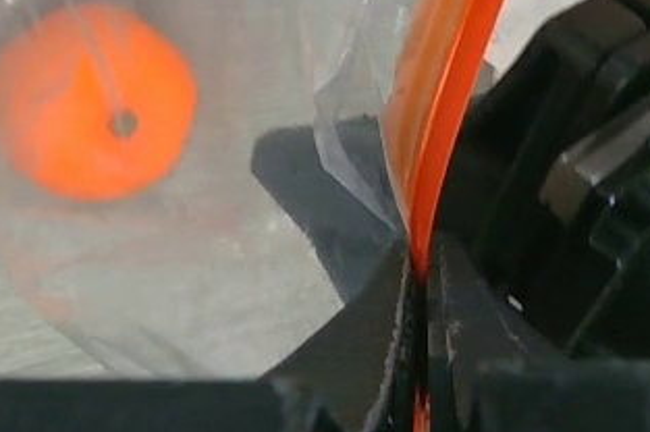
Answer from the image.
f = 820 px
[INFO] required jaw opening for the orange fruit seen at [90, 102]: 8.4 cm
